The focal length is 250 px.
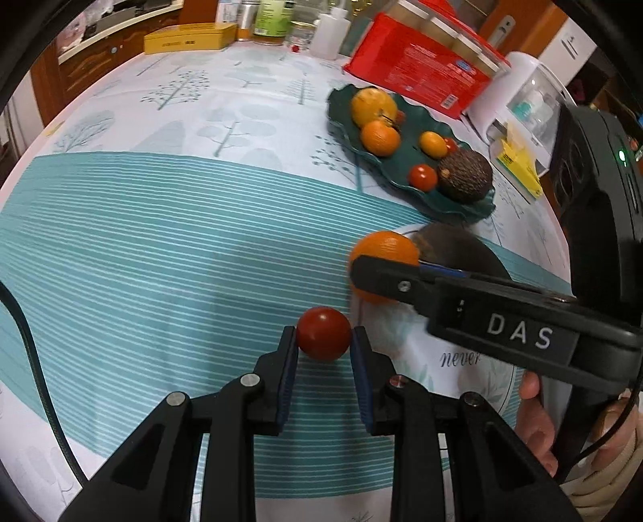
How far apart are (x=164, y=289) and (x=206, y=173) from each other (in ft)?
0.32

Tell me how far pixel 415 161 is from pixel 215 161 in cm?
21.2

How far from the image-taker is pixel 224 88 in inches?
8.96

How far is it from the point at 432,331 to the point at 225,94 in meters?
0.31

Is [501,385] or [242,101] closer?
[501,385]

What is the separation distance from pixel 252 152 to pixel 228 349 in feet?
0.52

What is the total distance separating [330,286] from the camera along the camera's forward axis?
0.528 ft

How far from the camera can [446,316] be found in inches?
2.49

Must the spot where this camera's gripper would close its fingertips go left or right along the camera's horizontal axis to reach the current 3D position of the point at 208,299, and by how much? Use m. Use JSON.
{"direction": "left", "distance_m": 0.065}

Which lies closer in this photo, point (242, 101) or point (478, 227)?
point (242, 101)

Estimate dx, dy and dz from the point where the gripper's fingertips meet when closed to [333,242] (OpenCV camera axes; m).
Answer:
(0.010, -0.056, 0.045)

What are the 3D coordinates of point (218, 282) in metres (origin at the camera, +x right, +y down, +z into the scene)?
(-0.061, 0.006, 0.139)

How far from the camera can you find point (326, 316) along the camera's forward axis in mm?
113

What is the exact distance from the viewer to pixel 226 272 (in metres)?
0.14

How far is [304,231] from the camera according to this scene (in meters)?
0.17

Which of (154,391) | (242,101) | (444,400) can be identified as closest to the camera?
(444,400)

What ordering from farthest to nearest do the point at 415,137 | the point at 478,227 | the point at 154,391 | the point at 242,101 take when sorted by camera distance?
the point at 415,137 → the point at 478,227 → the point at 242,101 → the point at 154,391

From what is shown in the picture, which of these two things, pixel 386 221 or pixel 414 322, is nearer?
pixel 414 322

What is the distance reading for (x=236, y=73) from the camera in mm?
254

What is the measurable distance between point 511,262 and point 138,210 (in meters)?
0.40

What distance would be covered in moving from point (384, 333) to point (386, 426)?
0.10 metres

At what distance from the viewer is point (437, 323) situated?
0.07 m

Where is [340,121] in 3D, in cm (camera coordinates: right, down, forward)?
(2.1, -15.2, 21.6)

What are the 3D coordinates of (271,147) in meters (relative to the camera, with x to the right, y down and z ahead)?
(-0.044, -0.113, 0.200)

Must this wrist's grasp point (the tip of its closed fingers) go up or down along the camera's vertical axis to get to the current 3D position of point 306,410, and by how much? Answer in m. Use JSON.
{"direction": "down", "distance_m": 0.043}

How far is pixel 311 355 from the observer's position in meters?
0.11

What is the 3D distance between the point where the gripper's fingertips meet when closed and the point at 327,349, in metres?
0.02
